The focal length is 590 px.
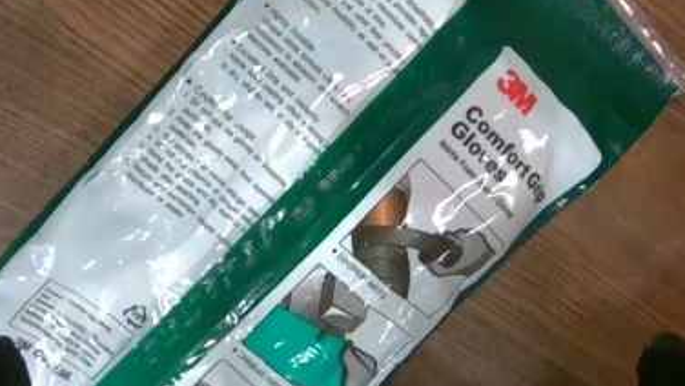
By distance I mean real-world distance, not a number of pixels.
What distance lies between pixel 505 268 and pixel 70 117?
0.548 ft

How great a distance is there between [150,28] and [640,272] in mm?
210

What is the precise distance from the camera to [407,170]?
0.194 m

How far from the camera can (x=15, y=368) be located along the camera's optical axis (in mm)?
84

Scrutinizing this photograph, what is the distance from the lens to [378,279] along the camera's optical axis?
0.665ft

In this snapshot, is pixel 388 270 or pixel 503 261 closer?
pixel 388 270

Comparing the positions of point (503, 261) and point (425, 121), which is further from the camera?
point (503, 261)

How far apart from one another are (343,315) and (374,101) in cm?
7.4

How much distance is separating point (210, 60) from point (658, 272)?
0.642ft

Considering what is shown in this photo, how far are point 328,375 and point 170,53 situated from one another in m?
0.123

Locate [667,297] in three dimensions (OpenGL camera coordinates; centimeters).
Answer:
(13.5, -4.3, -24.8)

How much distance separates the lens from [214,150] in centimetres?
18.8

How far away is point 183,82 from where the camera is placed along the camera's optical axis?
0.600 ft

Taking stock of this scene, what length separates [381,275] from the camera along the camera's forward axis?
0.203 m

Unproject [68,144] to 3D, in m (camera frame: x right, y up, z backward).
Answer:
(-0.091, 0.016, -0.194)

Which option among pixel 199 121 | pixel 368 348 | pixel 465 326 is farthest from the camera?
pixel 465 326

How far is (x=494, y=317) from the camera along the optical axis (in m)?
0.238

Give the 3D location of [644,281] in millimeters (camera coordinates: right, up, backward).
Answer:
(123, -36, -244)

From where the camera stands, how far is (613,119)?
21.2 cm

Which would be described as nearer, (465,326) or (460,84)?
(460,84)

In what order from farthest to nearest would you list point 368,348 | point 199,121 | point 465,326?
point 465,326 → point 368,348 → point 199,121

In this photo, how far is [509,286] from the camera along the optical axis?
0.235 meters

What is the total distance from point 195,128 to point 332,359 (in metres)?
0.093
